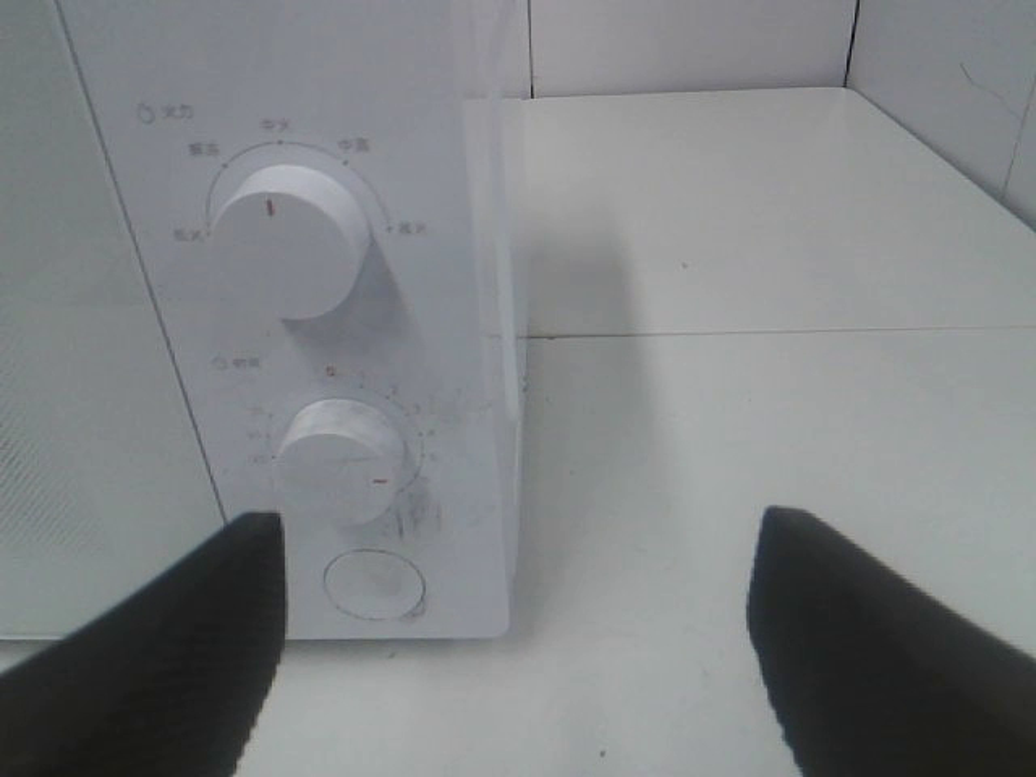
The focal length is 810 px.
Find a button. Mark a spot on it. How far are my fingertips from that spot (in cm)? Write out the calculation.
Where the fingertips would meet: at (519, 567), depth: about 12.0 cm
Button: at (374, 585), depth: about 28.7 cm
Ahead = object depth - fingertip depth = 28.7 - 12.0 = 16.7 cm
Right of the fingertips: about -5.1 cm
Down from the fingertips: about 5.0 cm
Total distance = sqrt(ahead^2 + right^2 + down^2) = sqrt(16.7^2 + (-5.1)^2 + 5.0^2) = 18.2 cm
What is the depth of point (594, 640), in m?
0.32
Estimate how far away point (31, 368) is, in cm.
24.6
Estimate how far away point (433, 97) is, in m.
0.20
